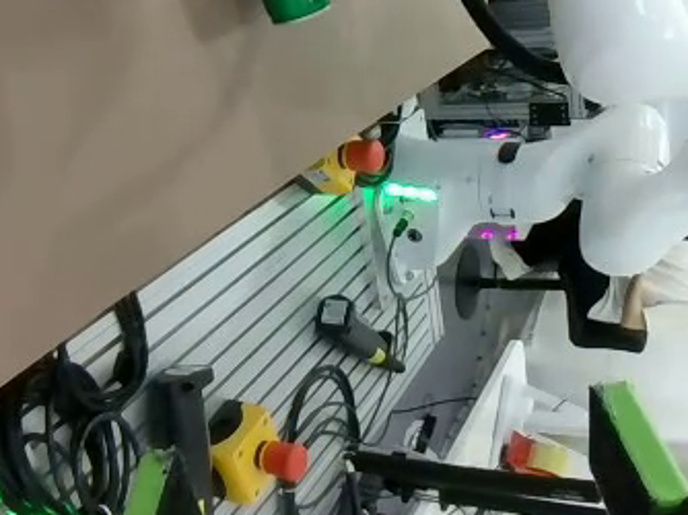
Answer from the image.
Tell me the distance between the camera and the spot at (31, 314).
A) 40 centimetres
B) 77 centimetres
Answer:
A
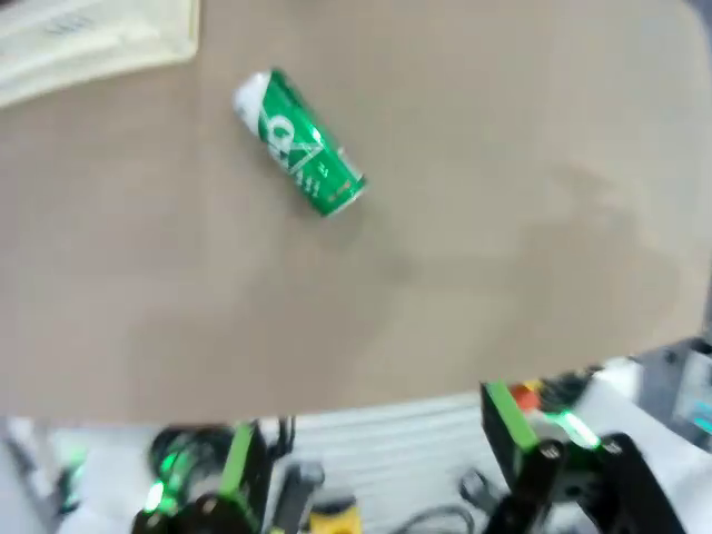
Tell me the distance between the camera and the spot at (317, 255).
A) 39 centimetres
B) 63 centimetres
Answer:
A
